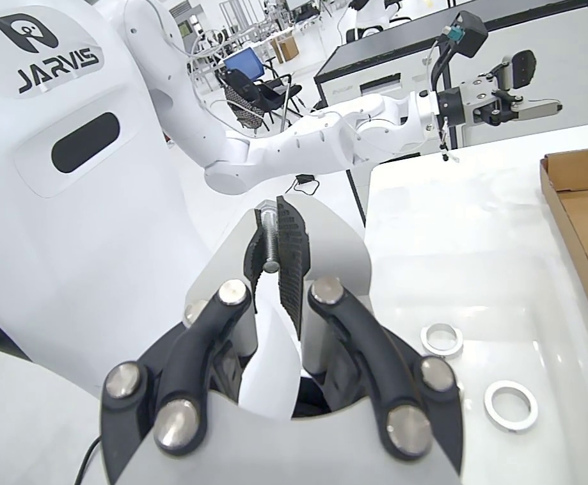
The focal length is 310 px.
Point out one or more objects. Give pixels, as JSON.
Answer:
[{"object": "threaded bolt", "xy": [268, 240]}]

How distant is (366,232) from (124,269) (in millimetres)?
436

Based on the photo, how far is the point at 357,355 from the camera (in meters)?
0.07

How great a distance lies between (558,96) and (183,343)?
3.468 ft

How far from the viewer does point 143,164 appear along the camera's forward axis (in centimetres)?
27.8

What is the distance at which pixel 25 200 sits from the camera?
0.614 feet

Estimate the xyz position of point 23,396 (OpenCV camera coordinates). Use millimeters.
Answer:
(-1605, 913, 1800)

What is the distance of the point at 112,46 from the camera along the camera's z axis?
9.45 inches

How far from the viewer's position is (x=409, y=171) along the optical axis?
0.68 meters

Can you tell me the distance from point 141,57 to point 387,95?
25.03 inches

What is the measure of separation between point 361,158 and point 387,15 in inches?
58.66

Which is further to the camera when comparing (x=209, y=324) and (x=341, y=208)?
(x=341, y=208)

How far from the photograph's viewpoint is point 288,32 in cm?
350.2

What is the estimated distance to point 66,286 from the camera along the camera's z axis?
228mm

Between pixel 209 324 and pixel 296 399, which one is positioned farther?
pixel 296 399

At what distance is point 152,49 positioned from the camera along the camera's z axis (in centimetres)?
36.3

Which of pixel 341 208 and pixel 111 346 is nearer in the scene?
pixel 111 346

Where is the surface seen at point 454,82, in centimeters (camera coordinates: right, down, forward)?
(41.6, -41.7, 75.3)
